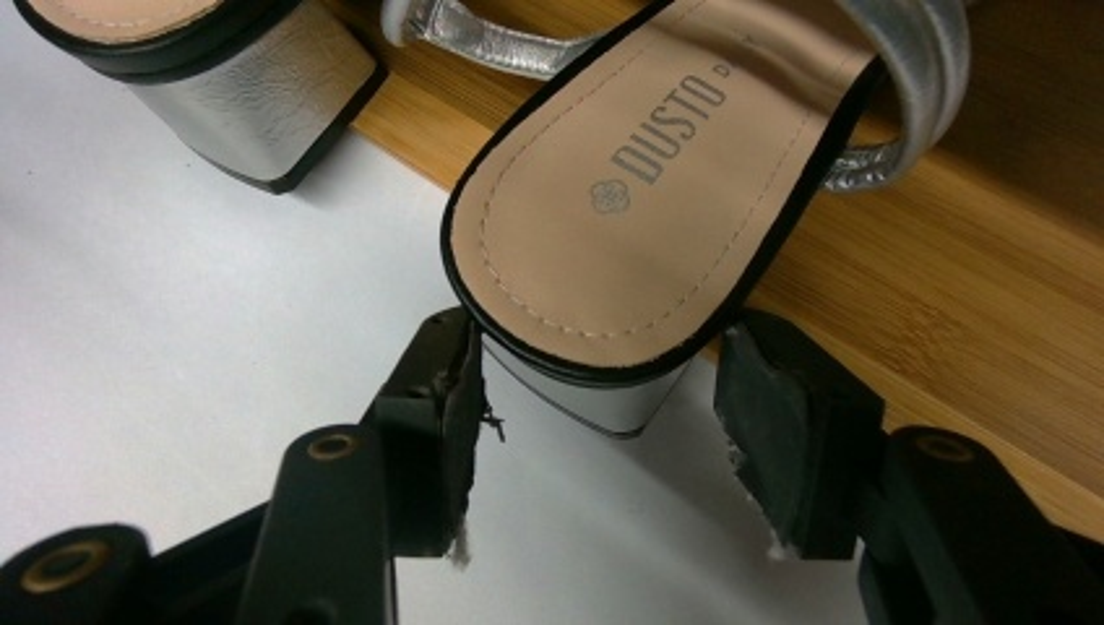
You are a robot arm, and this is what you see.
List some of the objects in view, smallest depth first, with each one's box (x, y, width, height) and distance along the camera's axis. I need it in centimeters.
- silver heeled sandal: [383, 0, 586, 435]; 9.6 cm
- silver heeled sandal: [16, 0, 369, 193]; 12.9 cm
- wooden board: [331, 0, 773, 542]; 14.4 cm

